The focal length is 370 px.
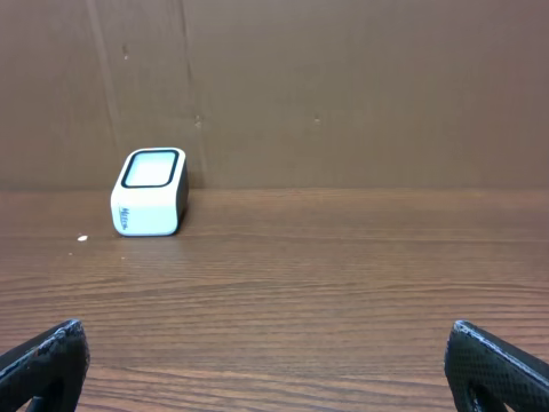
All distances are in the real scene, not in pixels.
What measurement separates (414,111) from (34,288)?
0.565m

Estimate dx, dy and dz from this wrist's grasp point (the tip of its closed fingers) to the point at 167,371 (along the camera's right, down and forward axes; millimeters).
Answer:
(-86, 103, 210)

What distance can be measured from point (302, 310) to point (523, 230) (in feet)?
1.072

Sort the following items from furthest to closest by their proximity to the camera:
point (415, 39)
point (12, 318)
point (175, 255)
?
point (415, 39)
point (175, 255)
point (12, 318)

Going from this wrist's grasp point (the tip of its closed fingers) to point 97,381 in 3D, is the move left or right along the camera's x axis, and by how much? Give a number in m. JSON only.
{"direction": "left", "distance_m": 0.141}

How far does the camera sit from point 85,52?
0.569 meters

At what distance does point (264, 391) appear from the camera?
28.6cm

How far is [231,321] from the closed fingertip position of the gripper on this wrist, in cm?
27.5

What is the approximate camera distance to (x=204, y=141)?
0.617 metres

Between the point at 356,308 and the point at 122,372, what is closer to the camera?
the point at 122,372

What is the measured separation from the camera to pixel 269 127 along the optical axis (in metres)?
0.600

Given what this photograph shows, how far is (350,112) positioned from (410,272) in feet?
0.908

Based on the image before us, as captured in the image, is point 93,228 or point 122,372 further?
point 93,228

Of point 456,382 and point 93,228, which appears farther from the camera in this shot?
point 93,228

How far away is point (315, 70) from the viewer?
55.8 cm

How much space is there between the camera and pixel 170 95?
1.932 ft

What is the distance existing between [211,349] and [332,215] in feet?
0.925

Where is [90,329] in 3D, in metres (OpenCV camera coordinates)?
(-0.177, 0.118, 0.351)

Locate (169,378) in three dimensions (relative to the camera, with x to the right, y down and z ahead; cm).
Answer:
(-8.5, 14.0, 29.9)

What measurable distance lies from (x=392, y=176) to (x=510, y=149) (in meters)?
0.182

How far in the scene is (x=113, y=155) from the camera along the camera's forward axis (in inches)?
25.15

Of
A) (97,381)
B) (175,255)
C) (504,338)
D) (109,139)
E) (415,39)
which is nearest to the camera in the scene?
(97,381)

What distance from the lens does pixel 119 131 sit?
62.0cm

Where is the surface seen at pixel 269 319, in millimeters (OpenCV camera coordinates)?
(-5, 109, 356)

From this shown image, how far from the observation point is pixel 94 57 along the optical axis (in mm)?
572

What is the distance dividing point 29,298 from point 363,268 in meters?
0.370

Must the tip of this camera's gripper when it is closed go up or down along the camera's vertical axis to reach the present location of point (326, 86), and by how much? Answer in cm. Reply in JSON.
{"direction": "up", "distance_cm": 21.7}
